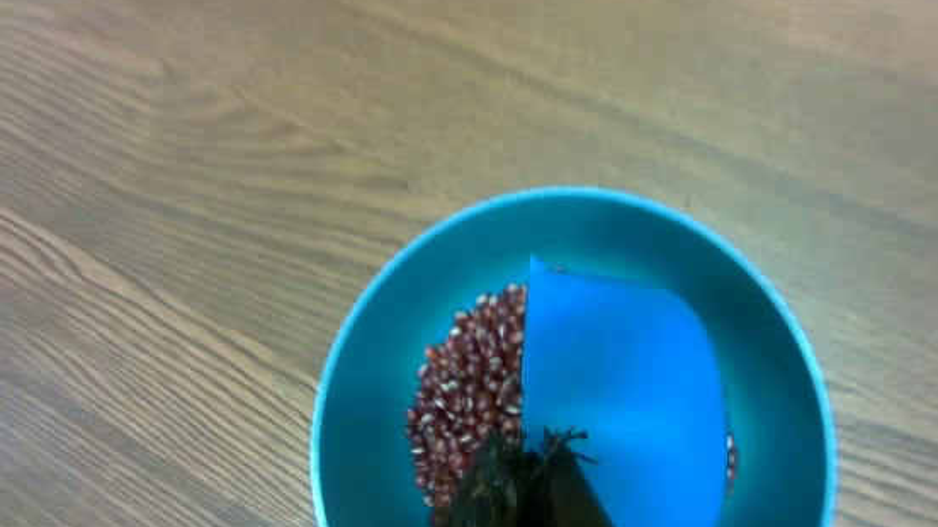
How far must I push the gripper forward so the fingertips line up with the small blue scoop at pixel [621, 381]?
1.4 centimetres
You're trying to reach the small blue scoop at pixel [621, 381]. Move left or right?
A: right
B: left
A
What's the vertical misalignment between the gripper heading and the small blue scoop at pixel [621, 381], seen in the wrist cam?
Up 0.8 centimetres
